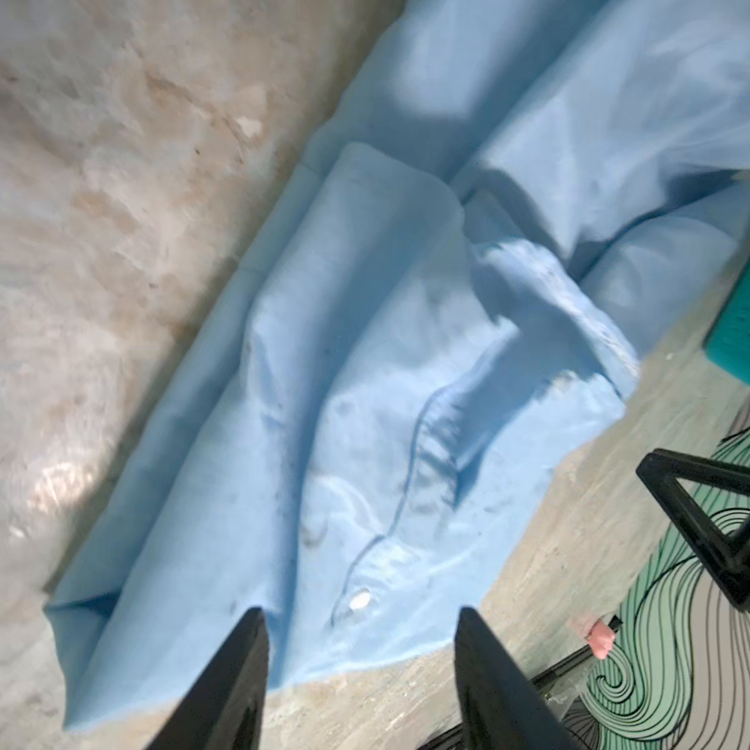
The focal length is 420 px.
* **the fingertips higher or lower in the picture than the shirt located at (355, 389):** Lower
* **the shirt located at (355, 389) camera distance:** 13.1 cm
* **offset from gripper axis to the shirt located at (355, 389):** Left by 0.0 cm; up by 2.8 cm
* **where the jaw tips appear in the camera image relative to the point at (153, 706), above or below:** Above
